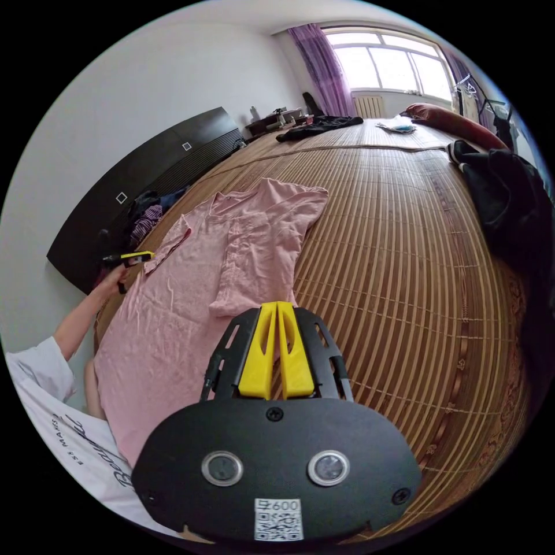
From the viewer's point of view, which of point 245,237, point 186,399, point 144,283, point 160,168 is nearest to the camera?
point 186,399

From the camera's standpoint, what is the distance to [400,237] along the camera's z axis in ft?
1.053

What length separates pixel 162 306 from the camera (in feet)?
1.758

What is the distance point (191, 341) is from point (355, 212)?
0.589 metres

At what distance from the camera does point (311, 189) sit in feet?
1.757

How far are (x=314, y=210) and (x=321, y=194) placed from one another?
0.280 ft

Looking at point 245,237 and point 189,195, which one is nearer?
point 245,237

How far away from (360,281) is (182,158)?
2915 mm

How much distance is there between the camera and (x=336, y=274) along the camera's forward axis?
346 millimetres

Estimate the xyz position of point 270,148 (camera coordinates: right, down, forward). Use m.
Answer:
(-0.033, -1.272, 1.194)

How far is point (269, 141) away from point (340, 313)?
86.10 inches

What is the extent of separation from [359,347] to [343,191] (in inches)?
19.37

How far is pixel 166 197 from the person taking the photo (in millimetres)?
1534

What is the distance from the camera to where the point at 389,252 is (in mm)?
317

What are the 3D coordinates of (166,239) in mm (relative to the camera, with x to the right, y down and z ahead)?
(-672, -294, 861)

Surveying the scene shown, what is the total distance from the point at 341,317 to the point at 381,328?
78mm

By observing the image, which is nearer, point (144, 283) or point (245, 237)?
point (245, 237)

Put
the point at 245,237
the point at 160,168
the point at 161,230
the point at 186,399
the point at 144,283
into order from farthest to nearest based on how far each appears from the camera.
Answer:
the point at 160,168 → the point at 161,230 → the point at 144,283 → the point at 245,237 → the point at 186,399

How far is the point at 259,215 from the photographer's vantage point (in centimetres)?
54.2

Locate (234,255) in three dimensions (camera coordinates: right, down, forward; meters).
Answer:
(-0.123, -0.096, 0.491)

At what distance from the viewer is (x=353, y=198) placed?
44.5 centimetres

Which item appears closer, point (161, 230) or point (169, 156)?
point (161, 230)

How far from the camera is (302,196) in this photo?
0.497 metres
